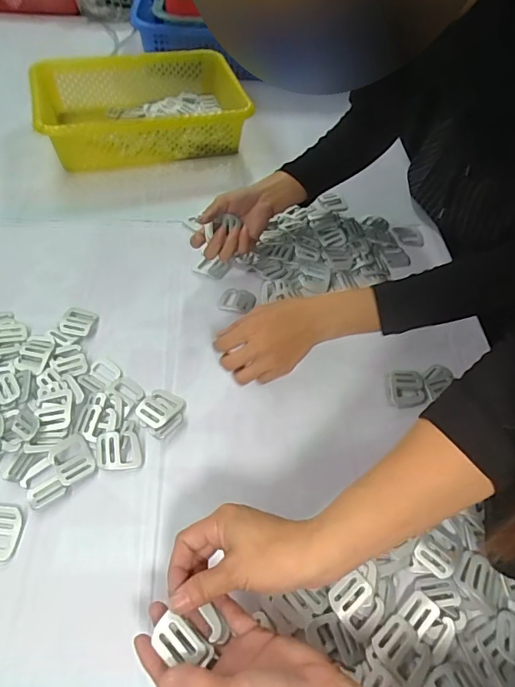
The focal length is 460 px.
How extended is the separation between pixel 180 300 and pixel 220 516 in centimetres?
35.6

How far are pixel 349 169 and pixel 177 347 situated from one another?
1.268 feet

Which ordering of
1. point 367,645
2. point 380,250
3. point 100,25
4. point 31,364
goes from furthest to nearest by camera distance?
point 100,25 → point 380,250 → point 31,364 → point 367,645

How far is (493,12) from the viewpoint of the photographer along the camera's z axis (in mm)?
489

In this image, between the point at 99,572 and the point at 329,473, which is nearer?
the point at 99,572

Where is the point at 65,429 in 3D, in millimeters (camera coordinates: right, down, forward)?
(-205, 91, 492)

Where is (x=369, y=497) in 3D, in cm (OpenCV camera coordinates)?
(7.7, 10.6, 31.5)

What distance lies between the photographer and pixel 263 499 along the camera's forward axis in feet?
1.52

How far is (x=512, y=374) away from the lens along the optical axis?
31.0cm

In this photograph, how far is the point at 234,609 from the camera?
0.34m

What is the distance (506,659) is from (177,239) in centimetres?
62.3

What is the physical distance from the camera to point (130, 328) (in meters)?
0.60

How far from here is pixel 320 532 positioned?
1.026 ft

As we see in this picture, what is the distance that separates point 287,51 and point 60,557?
3.104 ft

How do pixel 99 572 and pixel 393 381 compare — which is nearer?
pixel 99 572

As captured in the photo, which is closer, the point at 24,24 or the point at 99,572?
the point at 99,572

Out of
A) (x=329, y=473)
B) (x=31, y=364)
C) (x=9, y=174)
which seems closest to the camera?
(x=329, y=473)

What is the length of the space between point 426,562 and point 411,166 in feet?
2.22

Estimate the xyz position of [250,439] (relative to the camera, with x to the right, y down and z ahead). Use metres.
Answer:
(-0.008, 0.106, 0.508)

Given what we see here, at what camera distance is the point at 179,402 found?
529 millimetres

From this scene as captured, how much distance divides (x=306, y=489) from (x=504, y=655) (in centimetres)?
21.1

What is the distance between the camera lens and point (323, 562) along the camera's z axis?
308 millimetres

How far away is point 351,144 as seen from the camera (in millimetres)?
698
